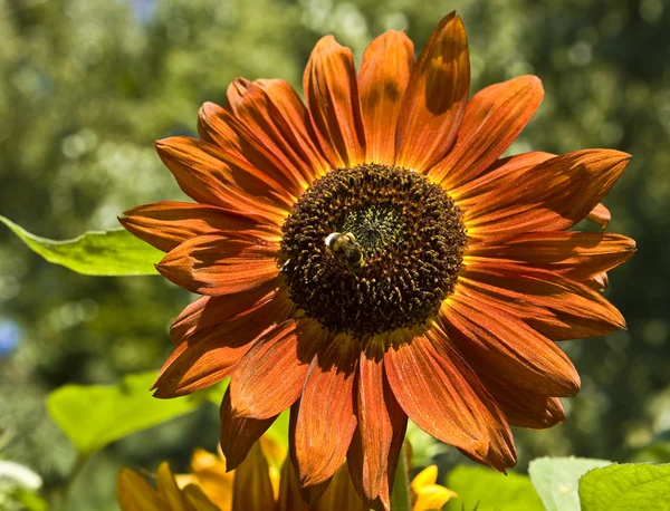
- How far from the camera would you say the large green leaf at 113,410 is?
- Looks like 48.4 cm.
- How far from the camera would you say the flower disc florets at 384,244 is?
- Looks like 41.6 cm.
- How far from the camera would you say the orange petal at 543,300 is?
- Looks like 37.7 cm.
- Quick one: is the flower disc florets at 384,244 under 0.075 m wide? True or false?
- true
